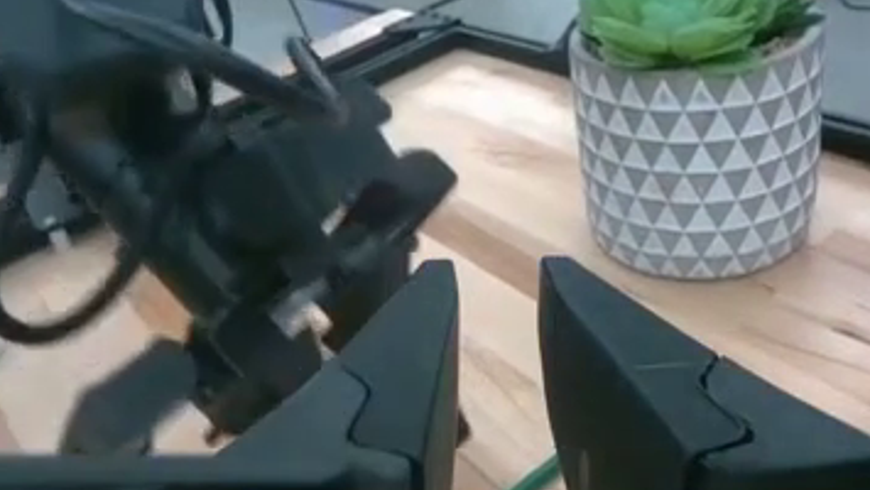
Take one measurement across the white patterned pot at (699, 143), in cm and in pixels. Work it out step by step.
True span ≈ 12.4 cm
Edges: (582, 159), (820, 149)
Apparent span = √((820 - 582)² + (159 - 149)²) = 238 px
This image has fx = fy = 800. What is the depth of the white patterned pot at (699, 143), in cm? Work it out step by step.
Distance = focal length · true span / apparent span = 800 · 12.4 / 238 = 41.7 cm
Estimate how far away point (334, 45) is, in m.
0.875
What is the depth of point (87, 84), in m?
0.244
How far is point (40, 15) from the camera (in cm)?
23.6
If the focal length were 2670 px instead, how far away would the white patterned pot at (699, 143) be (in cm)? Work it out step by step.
Distance = focal length · true span / apparent span = 2670 · 12.4 / 238 = 139.1 cm
